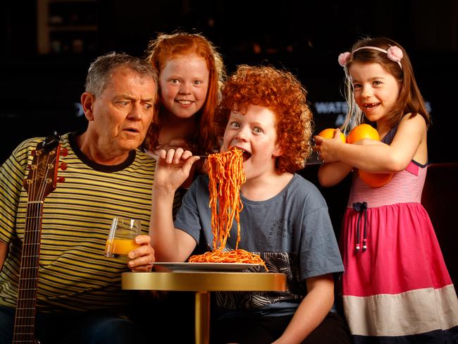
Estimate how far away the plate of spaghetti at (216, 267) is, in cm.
210.5
